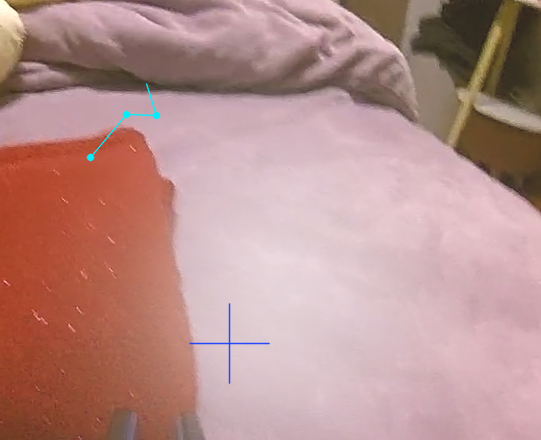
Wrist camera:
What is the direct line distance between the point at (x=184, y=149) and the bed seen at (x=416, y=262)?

21.1 centimetres

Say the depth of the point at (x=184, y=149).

45.8 centimetres

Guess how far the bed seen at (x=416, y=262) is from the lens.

34.3 centimetres

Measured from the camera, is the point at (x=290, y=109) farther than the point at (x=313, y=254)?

yes

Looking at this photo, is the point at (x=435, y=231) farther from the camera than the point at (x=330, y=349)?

yes

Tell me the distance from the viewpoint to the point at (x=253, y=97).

63.6 centimetres

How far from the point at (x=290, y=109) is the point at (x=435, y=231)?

27.1 centimetres

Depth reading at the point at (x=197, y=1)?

63.7 centimetres

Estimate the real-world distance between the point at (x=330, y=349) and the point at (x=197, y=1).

50.5 centimetres

